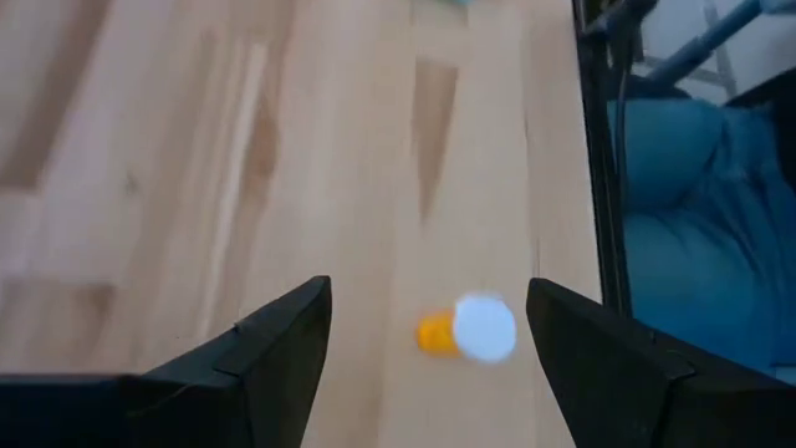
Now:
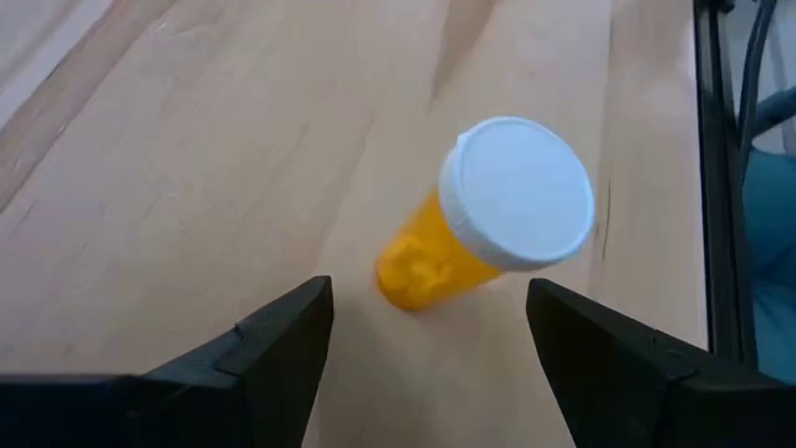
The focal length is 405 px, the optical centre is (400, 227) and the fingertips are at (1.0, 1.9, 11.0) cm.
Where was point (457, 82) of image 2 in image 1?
[437, 207]
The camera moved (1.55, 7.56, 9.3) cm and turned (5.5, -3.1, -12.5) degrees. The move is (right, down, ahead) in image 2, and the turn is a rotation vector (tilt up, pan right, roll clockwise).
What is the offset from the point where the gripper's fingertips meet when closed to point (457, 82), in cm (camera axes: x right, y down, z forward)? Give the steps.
Match in image 1: (437, 207)
Lens distortion: small
With the camera's turn undone = (437, 207) rotated by (-5.5, 3.1, 12.5) degrees = (458, 257)
Shift in y = 257 − 82 = 175 px
Pixels from centre = 257 − 227 = 30 px
Depth = (focal length × move down − pixels from centre × move ahead) / shift = (405 × 7.56 − 30 × 9.3) / 175 = (3061.8 − 279) / 175 = 2782.8 / 175 = 15.9 cm
Right of the camera = (x − centre x) × depth / focal length = (457 − 400) × 15.9 / 405 = 2.2 cm
Down from the camera = (y − centre y) × depth / focal length = (82 − 227) × 15.9 / 405 = -5.7 cm
From the fingertips = (right, down, depth) − fingertips = (2.2, -5.7, 15.9) − (1.0, 1.9, 11.0) = (1.2, -7.6, 4.9) cm
Is that point where the fingertips would close? no
